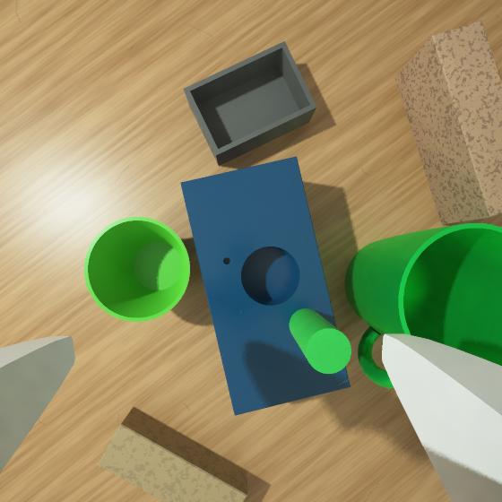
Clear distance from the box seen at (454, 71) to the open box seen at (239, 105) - 79 mm
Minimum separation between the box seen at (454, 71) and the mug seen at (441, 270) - 26 mm
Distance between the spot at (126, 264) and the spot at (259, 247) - 110 mm
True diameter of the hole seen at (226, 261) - 4 mm
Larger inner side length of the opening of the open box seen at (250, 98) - 75 mm
